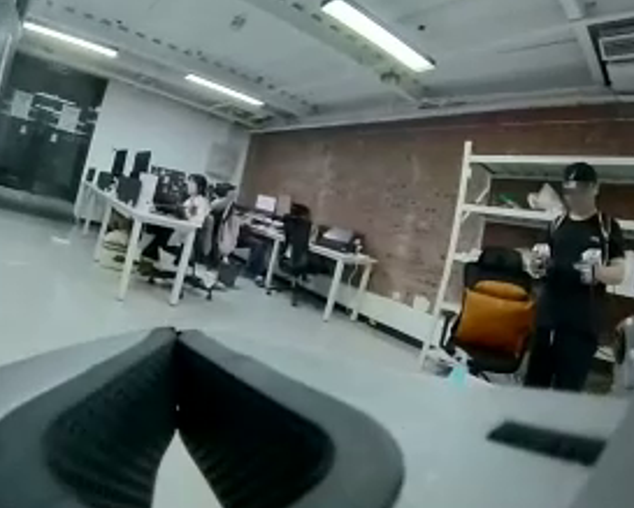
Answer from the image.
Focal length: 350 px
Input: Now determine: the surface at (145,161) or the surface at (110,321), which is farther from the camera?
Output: surface at (145,161)
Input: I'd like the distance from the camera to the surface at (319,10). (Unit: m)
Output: 2.78
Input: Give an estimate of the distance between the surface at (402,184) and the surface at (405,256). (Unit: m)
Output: 0.85
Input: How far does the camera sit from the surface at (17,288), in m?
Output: 1.95
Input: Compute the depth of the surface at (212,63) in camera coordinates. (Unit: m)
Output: 4.23
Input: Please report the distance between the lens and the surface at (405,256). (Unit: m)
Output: 4.40
